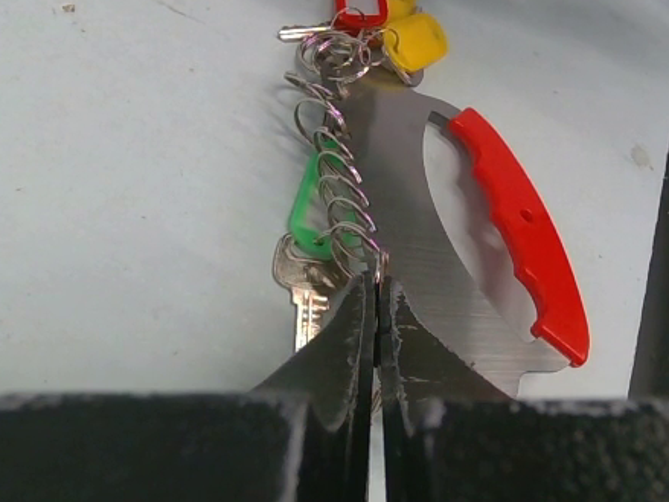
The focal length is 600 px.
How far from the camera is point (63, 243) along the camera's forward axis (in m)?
0.179

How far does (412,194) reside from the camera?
0.212 meters

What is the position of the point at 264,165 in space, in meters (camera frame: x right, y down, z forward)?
(-0.024, -0.030, 0.212)

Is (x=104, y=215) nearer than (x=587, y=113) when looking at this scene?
Yes

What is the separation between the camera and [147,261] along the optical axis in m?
0.185

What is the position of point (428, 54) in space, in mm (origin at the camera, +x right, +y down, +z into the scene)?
(41, -86, 252)

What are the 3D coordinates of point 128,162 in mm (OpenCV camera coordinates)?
(-66, -29, 196)

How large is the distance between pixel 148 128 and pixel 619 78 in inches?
9.64

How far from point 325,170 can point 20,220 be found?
0.313 feet

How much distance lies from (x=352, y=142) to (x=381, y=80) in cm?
4.2

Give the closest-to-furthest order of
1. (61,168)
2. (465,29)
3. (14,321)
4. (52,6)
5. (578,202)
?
(14,321)
(61,168)
(52,6)
(578,202)
(465,29)

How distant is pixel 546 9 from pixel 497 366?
0.216 meters

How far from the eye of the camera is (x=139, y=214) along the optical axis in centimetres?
19.0

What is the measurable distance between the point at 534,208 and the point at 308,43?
11.3 cm

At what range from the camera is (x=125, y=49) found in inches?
8.42

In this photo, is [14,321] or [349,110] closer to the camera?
[14,321]

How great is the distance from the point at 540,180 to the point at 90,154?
17.7 cm

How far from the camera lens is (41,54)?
7.99 inches

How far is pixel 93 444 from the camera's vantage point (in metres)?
0.035

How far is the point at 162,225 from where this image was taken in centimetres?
19.1

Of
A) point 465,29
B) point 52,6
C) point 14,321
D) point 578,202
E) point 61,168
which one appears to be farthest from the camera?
point 465,29

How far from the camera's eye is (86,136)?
195mm

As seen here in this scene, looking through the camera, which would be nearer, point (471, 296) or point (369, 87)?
point (471, 296)
